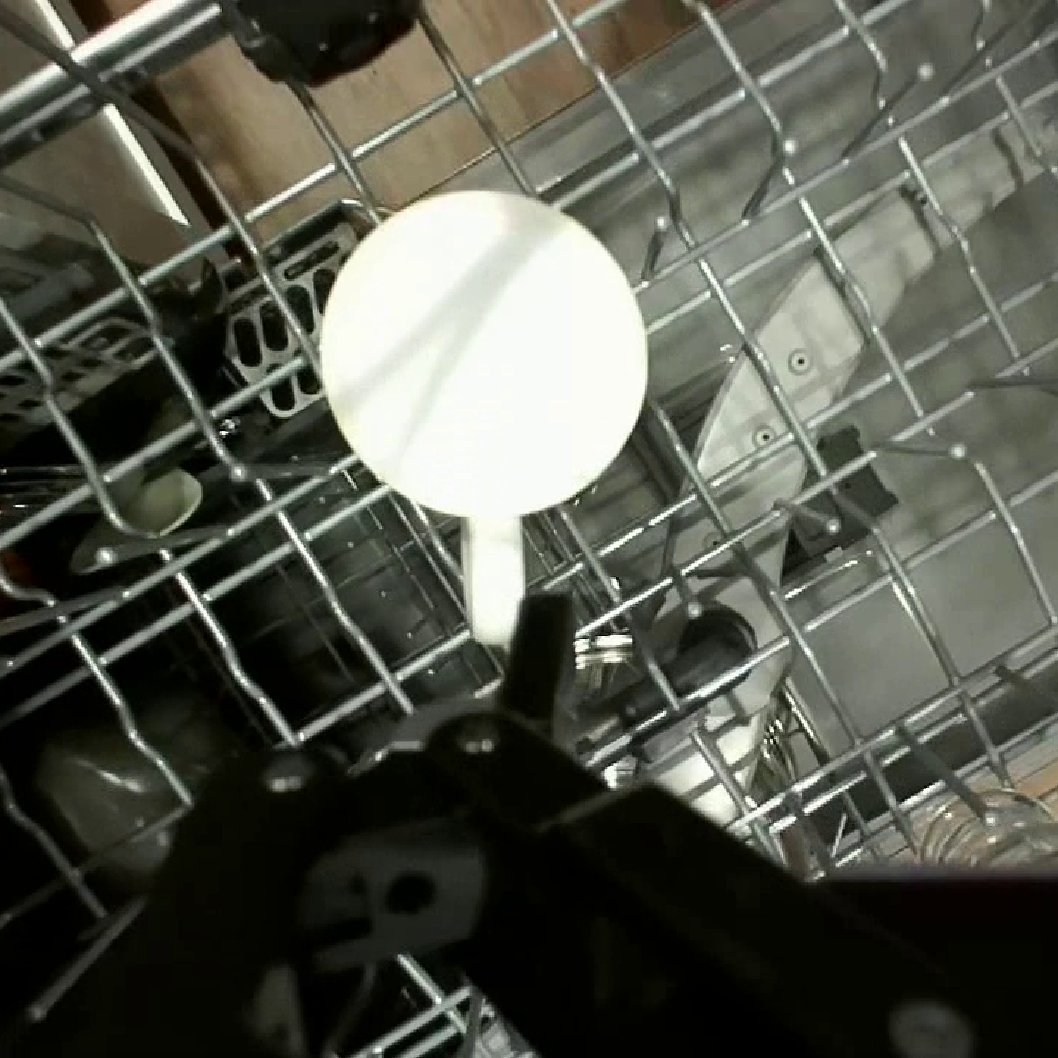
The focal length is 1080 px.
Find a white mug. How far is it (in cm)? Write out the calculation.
Location: (479, 325)
Edge pixels: (378, 476), (637, 307)
Size in pixels = √((637 - 378)² + (476 - 307)²) = 309 px
True size ≈ 7.3 cm
Distance = focal length × true size / size in pixels = 1080 × 7.3 / 309 = 25.5 cm
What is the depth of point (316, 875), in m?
0.10
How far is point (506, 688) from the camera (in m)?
0.13
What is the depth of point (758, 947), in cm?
7.8
